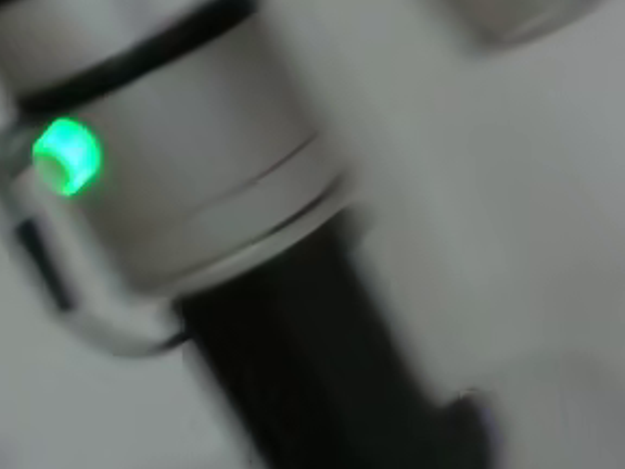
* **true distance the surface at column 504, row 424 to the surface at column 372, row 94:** 21.5 cm
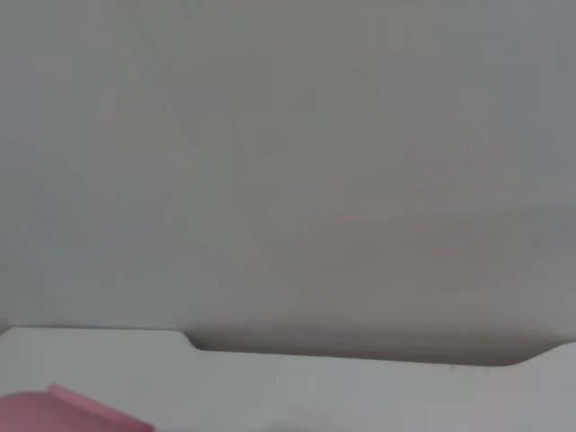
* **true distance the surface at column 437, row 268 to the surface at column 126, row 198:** 26.2 cm
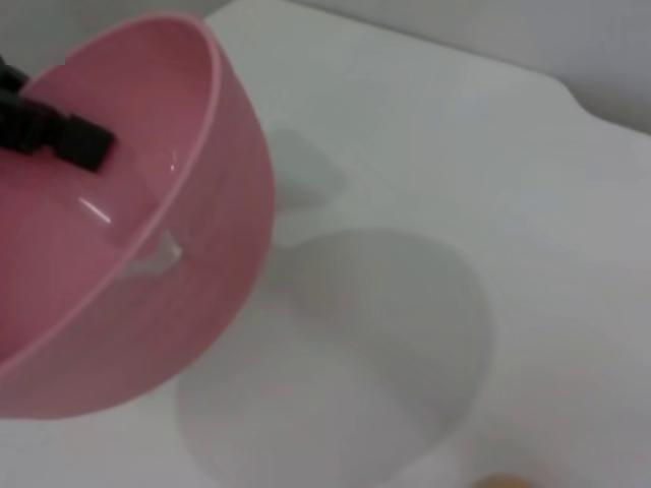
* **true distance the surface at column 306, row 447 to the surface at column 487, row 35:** 30.0 cm
